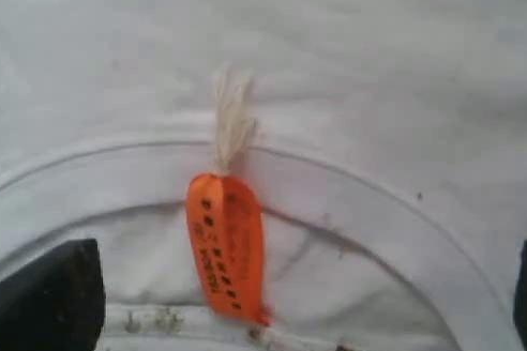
How far sideways must you move the gripper to be aligned with the collar located at column 320, row 195?
=> Estimate: 0.002 m to the right.
Looking through the gripper camera, what's the vertical distance between the gripper's aim line and the collar located at column 320, row 195?
=> Jog 0.003 m up.
find the forward offset of the collar located at column 320, row 195 from the fingertips along the tool axis
=> Approximately 0.035 m.
